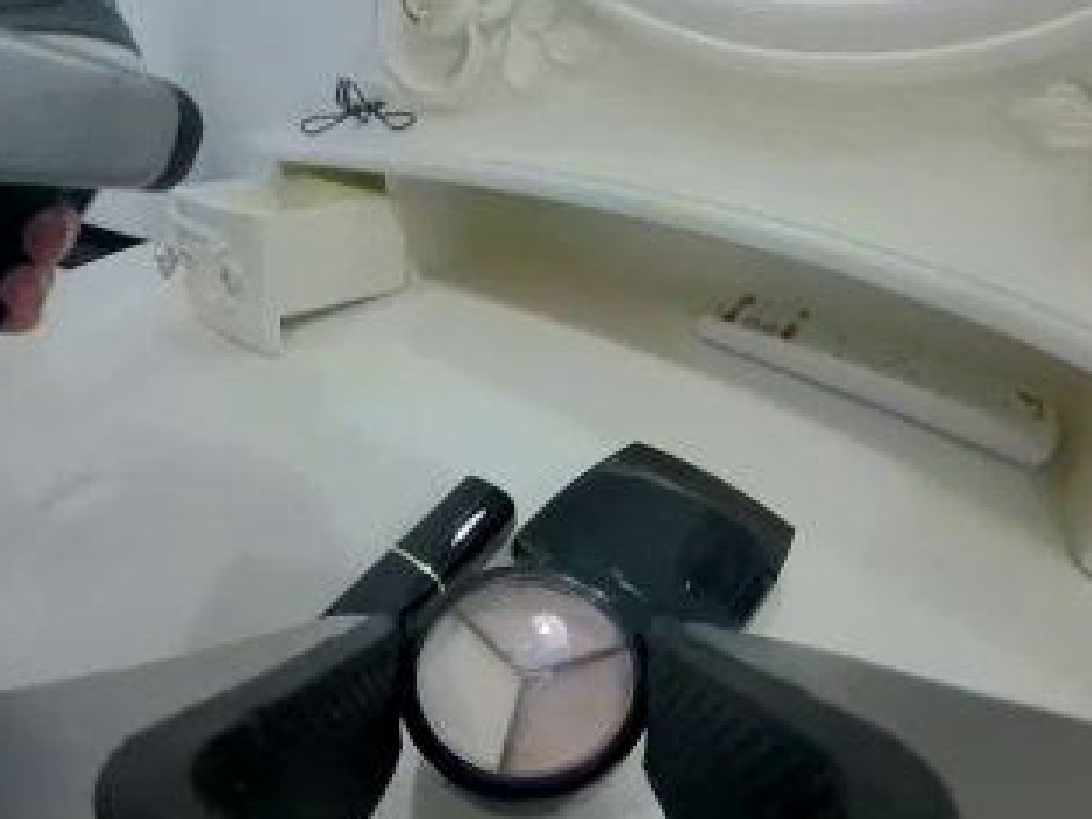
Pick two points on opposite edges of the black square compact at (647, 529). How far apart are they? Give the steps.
Physical span ≈ 6.9 cm
Opposite edges: (559, 494), (776, 582)
Span in pixels = √((776 − 559)² + (582 − 494)²) = 234 px
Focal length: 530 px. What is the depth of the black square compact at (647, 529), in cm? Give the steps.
Distance from the camera = focal length × physical span / span in pixels = 530 × 6.9 / 234 = 15.6 cm
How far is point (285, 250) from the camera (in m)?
0.26
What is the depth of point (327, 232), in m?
0.28
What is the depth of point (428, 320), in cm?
30.5
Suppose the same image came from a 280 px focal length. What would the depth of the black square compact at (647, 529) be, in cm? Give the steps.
Distance from the camera = focal length × physical span / span in pixels = 280 × 6.9 / 234 = 8.3 cm
